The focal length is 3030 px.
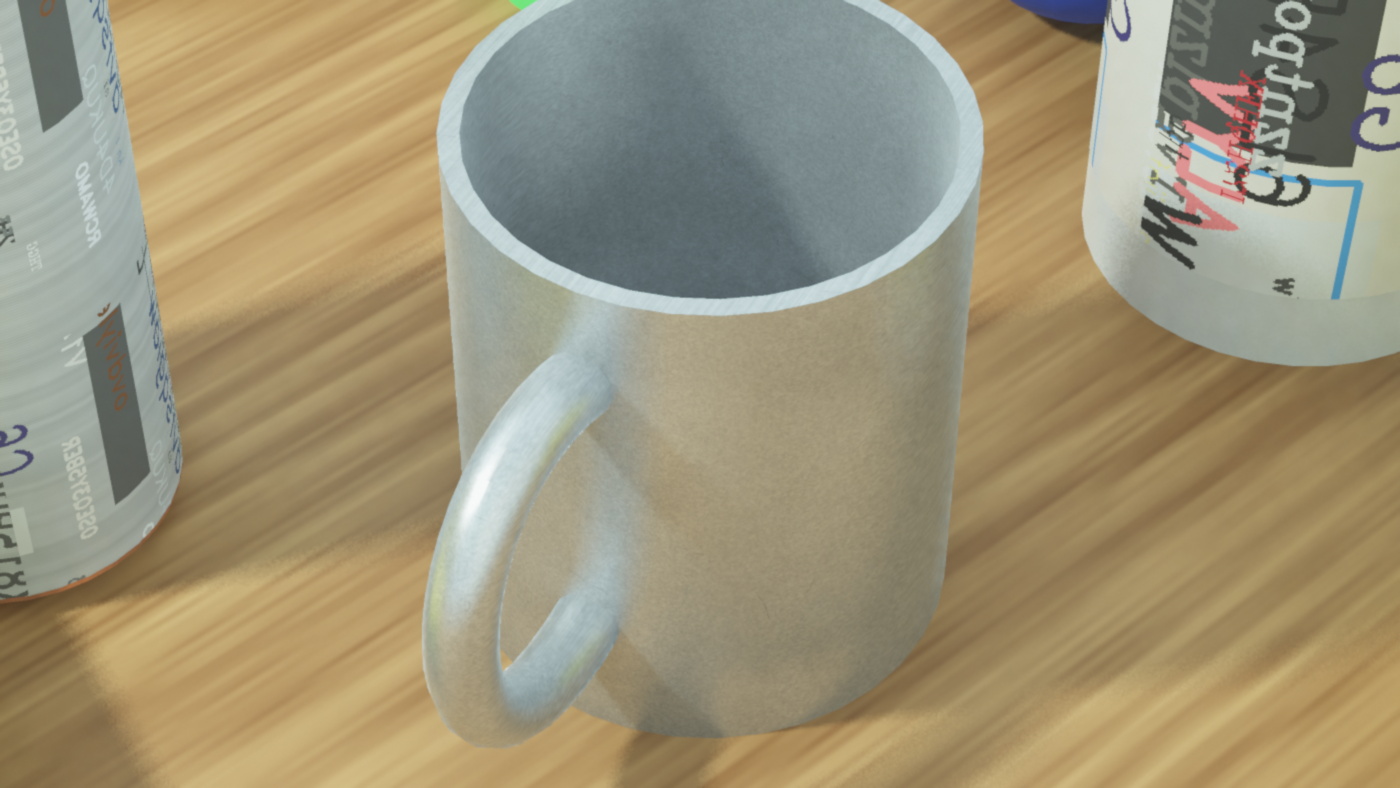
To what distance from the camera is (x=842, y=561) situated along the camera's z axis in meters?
0.421

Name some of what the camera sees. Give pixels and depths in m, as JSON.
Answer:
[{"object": "mug", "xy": [696, 423], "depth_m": 0.394}]

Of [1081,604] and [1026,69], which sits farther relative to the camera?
[1026,69]

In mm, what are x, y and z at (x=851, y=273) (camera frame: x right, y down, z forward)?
(19, -15, 386)

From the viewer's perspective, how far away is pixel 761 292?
472mm

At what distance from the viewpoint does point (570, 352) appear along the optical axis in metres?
0.392

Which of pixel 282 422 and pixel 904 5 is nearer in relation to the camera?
pixel 282 422

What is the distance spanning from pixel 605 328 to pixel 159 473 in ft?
0.339

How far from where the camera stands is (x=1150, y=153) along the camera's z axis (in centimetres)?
48.3

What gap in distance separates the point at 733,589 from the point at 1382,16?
0.423 ft

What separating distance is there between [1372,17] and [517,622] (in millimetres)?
154

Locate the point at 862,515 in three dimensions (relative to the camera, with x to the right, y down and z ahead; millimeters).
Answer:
(22, 17, 417)

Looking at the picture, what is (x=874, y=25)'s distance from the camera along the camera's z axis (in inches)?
16.73

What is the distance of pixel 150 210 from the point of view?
52.2 cm

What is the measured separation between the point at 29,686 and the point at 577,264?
0.338ft

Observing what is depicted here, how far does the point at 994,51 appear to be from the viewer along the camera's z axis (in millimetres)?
553

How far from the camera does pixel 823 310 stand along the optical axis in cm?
38.4

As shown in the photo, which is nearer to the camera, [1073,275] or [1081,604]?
[1081,604]
